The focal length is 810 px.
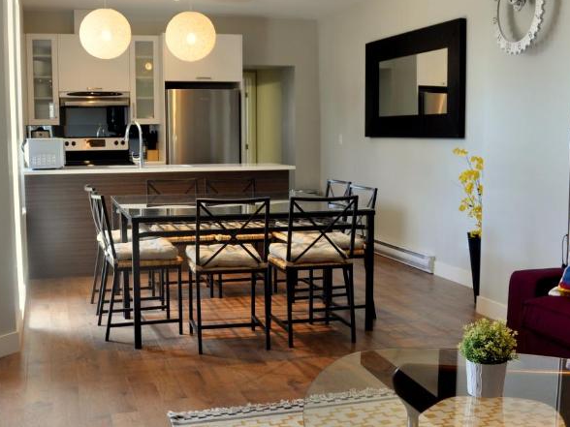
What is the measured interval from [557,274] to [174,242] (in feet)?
9.08

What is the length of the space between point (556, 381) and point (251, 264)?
7.50ft

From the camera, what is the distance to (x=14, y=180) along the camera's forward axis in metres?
4.99

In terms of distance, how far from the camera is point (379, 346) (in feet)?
15.0

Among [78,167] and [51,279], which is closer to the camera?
[51,279]

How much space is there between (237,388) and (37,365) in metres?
1.13

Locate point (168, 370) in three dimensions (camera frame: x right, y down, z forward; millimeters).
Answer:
(-599, 806, 4119)

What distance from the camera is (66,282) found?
652 cm

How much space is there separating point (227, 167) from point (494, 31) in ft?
10.0

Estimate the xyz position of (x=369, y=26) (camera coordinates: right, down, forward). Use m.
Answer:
(0.85, -1.87, 8.10)

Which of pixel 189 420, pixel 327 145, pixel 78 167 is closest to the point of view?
pixel 189 420

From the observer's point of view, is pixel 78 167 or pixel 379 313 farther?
pixel 78 167

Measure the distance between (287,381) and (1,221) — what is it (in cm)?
178

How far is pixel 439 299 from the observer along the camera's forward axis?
582cm

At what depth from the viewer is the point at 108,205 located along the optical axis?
663cm

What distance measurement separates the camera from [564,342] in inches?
137

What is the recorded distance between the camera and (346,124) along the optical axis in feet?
29.0

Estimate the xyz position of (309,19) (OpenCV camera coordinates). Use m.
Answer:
(0.29, -2.28, 9.53)

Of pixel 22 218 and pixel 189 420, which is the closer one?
pixel 189 420

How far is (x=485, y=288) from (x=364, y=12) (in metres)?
3.88

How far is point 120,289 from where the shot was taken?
5927 mm

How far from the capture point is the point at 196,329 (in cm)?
491

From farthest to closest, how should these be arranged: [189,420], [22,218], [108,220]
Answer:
[22,218]
[108,220]
[189,420]
